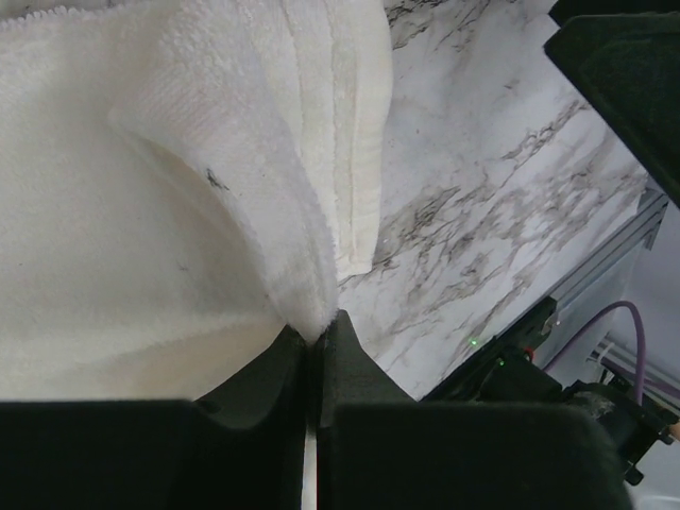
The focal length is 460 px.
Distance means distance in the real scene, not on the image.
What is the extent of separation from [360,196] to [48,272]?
0.126 metres

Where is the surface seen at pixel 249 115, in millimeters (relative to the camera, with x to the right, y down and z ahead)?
(-26, -40, 131)

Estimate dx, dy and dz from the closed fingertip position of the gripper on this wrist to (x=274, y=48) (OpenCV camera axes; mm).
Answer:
(-15, -92, 12)

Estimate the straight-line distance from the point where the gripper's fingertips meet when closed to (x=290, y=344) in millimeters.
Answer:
43

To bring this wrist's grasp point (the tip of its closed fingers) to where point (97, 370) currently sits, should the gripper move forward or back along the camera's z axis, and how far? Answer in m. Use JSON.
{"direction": "forward", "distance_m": 0.031}

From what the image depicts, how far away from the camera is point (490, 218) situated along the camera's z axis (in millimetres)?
333

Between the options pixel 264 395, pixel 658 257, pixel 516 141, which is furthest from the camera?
pixel 658 257

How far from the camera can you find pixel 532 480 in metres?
0.030

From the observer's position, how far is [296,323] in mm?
123

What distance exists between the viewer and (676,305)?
612mm

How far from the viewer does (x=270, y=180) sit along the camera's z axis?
129 mm

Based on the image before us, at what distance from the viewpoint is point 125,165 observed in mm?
147

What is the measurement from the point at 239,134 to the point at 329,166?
69 mm

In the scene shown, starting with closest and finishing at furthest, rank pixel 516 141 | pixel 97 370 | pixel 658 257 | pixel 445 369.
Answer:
1. pixel 97 370
2. pixel 516 141
3. pixel 445 369
4. pixel 658 257

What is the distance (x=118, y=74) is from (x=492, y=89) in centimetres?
20.4

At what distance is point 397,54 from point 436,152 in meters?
0.066

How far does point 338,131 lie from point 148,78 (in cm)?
8.0

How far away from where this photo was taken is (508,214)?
34.6cm

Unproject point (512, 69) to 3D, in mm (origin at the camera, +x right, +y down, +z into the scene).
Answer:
(99, -107, 265)

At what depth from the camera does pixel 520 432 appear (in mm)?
32

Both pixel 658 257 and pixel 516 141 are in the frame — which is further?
pixel 658 257

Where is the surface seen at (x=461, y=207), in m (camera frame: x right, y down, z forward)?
(0.080, -0.031, 0.304)

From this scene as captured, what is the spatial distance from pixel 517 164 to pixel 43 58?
281 mm

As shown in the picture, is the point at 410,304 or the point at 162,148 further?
the point at 410,304

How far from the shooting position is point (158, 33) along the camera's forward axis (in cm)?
13.0

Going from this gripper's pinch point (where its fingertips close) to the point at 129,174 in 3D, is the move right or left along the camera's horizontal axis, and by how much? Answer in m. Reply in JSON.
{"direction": "left", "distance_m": 0.061}

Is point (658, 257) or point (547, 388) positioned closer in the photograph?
point (547, 388)
